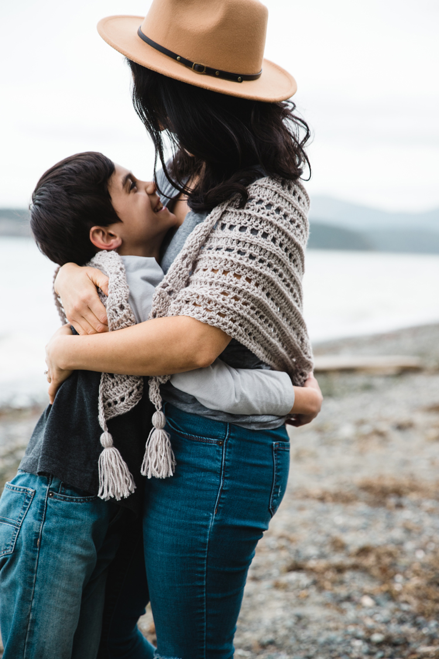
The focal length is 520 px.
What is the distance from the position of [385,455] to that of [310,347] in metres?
3.58

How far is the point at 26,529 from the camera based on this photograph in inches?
48.2

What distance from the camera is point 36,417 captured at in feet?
21.3

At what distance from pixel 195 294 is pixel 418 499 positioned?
10.8 ft

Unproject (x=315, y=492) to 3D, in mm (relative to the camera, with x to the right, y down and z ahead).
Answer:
(757, 1280, 4051)

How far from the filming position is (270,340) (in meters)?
1.35

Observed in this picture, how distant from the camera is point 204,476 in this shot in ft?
4.15

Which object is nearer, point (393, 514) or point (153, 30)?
point (153, 30)

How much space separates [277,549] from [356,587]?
593mm

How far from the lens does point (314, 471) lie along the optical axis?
449 cm

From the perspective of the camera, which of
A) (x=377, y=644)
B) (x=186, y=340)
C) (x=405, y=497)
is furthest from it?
(x=405, y=497)

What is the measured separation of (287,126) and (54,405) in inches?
36.8

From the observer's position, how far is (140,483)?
1346mm

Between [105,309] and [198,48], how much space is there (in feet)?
2.20

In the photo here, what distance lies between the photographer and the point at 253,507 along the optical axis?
1.31 m

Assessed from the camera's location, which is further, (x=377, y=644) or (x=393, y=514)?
(x=393, y=514)

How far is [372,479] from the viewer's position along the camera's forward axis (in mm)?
4188

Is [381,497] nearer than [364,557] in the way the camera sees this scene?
No

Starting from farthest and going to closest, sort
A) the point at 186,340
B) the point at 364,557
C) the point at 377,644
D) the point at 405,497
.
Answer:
the point at 405,497, the point at 364,557, the point at 377,644, the point at 186,340

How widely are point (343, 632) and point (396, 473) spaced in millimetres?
2056

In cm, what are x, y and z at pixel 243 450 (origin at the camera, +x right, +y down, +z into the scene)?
(6, 30, 129)

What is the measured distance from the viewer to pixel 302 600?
2744 mm

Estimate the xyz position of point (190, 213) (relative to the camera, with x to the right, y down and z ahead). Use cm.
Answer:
(-8, -31, 137)
